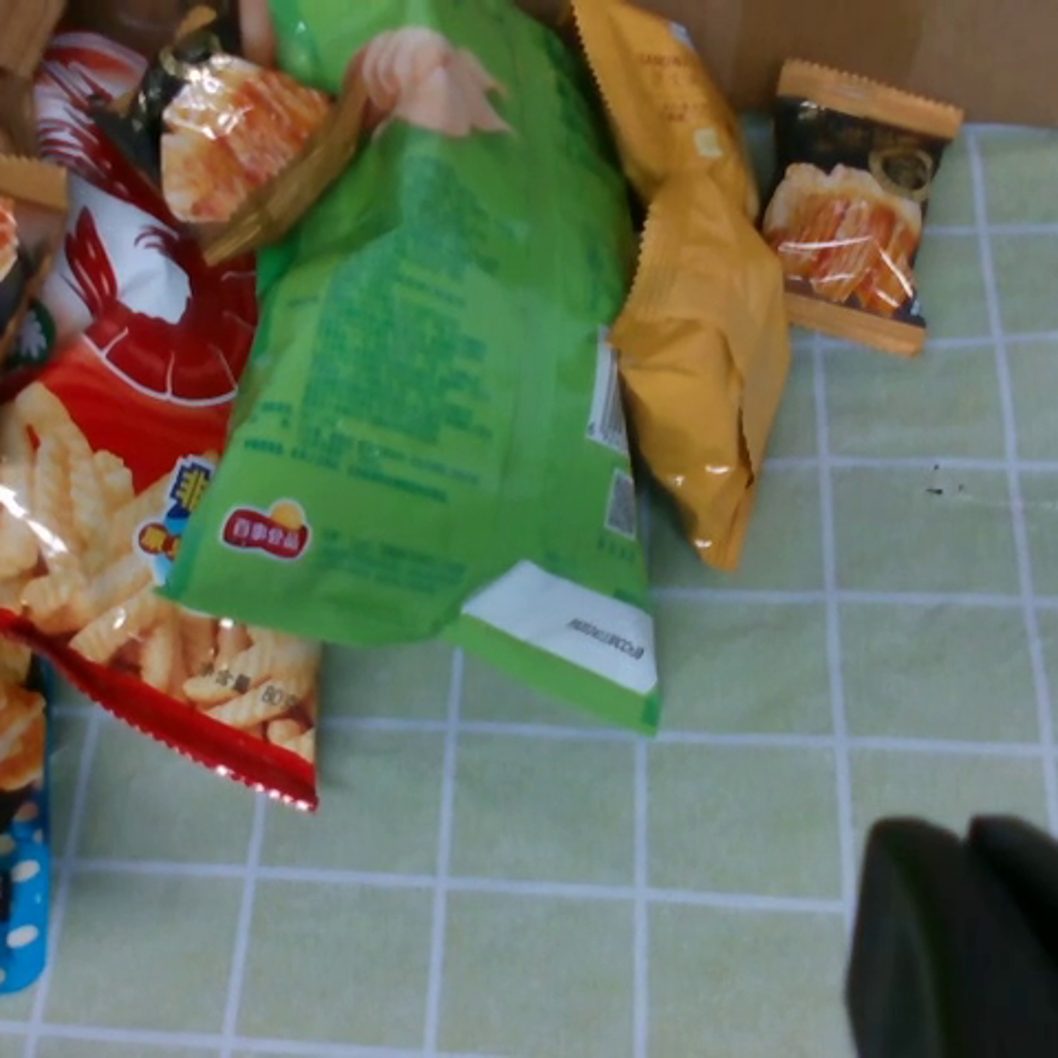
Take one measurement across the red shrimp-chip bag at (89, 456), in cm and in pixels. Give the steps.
Physical span ≈ 10.7 cm
Edge pixels: (21, 633), (175, 234)
Apparent span = √((175 - 21)² + (633 - 234)²) = 428 px
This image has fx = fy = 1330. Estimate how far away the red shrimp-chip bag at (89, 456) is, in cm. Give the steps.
Distance = focal length · physical span / apparent span = 1330 · 10.7 / 428 = 33.2 cm
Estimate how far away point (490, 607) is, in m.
0.313
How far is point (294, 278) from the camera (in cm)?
30.5
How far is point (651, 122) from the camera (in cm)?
36.6
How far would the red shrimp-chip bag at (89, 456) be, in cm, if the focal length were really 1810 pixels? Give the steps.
Distance = focal length · physical span / apparent span = 1810 · 10.7 / 428 = 45.2 cm
